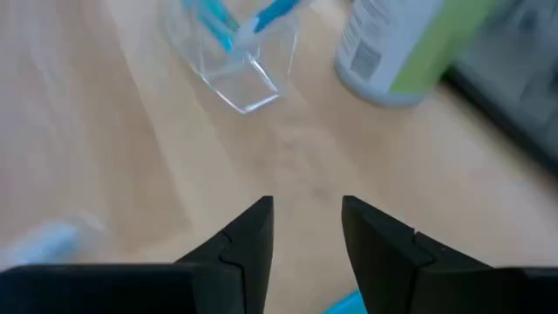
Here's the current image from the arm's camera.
(1) distance camera the point at 404,126
[A] 1.166 meters
[B] 0.561 meters
[C] 0.270 meters
Solution: [C] 0.270 meters
(2) the depth at the point at 216,253?
[A] 0.122 meters
[B] 0.062 meters
[C] 0.238 meters
Solution: [B] 0.062 meters
(3) Figure out whether the point at 37,169 or the point at 414,157 is nearer the camera.
[A] the point at 414,157
[B] the point at 37,169
Solution: [B] the point at 37,169
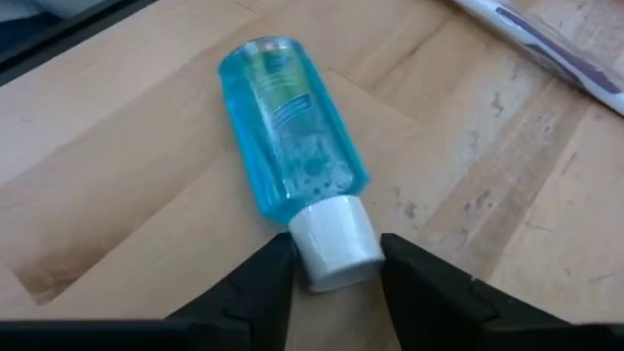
(4) distance camera the point at 505,265
[A] 0.182 meters
[B] 0.071 meters
[C] 0.114 meters
Solution: [C] 0.114 meters
(5) the depth at the point at 45,199?
[A] 0.116 meters
[B] 0.074 meters
Solution: [A] 0.116 meters
(6) Figure out whether the point at 355,181 or the point at 391,152 is nearer the camera.
[A] the point at 391,152
[B] the point at 355,181
Solution: [B] the point at 355,181
